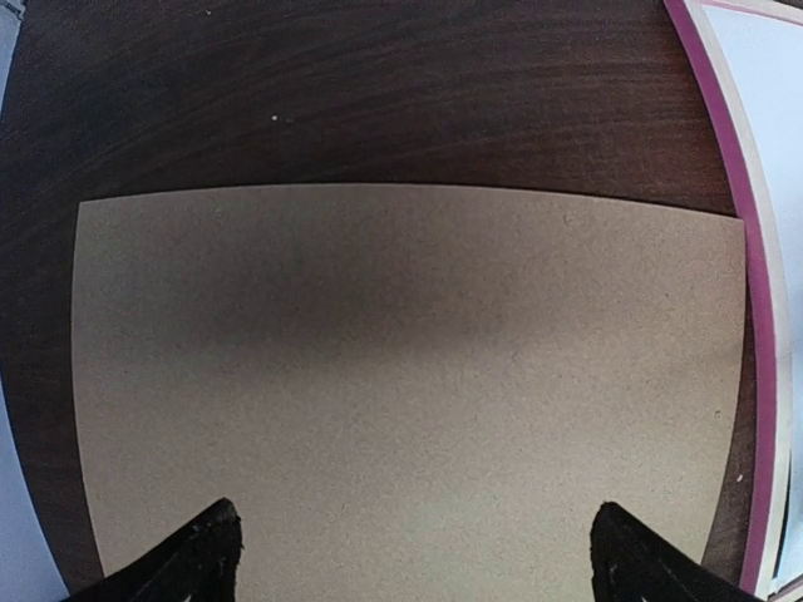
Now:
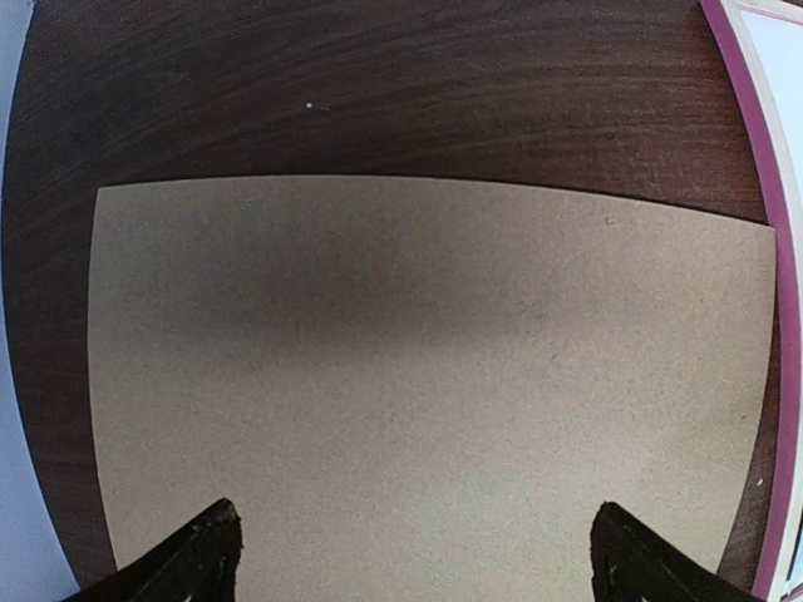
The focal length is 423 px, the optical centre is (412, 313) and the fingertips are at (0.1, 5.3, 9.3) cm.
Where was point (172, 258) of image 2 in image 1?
[148, 268]
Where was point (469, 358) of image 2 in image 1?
[430, 357]
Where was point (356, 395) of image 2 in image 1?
[322, 396]
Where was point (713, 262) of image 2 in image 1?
[678, 256]
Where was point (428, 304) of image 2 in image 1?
[388, 305]
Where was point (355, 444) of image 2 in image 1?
[323, 445]
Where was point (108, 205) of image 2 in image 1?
[89, 218]
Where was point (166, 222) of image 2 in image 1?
[142, 234]
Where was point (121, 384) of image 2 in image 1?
[103, 390]
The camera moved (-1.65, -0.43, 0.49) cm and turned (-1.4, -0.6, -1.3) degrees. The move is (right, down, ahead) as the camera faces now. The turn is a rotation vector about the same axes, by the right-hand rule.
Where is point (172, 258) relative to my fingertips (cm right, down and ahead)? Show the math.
Match in image 1: (148, 268)
Lens distortion: too large to triangulate
Estimated depth ≈ 20.6 cm
Right of the camera ≈ -13.2 cm
Down from the camera ≈ -3.0 cm
Offset = (right, down, depth) − fingertips = (-13.2, -3.0, 20.6) − (0.1, 5.3, 9.3) = (-13.3, -8.3, 11.3) cm
Is that point where the fingertips would close? no
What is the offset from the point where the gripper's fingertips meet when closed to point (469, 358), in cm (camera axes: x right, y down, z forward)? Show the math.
Match in image 1: (430, 357)
Lens distortion: small
With the camera's turn undone = (430, 357) rotated by (1.4, 0.6, 1.3) degrees = (434, 347)
Parallax in x = 434 − 469 = -35 px
Pixels from centre = 434 − 412 = 22 px
Depth = (focal length × move right − pixels from centre × move ahead) ÷ parallax = (423 × (-1.65) − 22 × 0.49) ÷ (-35) = (-697.95 − 10.78) ÷ (-35) = -708.73 ÷ (-35) = 20.2 cm
Right of the camera = (x − centre x) × depth ÷ focal length = (469 − 412) × 20.2 ÷ 423 = 2.7 cm
Down from the camera = (y − centre y) × depth ÷ focal length = (358 − 313) × 20.2 ÷ 423 = 2.1 cm
Offset = (right, down, depth) − fingertips = (2.7, 2.1, 20.2) − (0.1, 5.3, 9.3) = (2.6, -3.2, 10.9) cm
Is that point where the fingertips would close? no
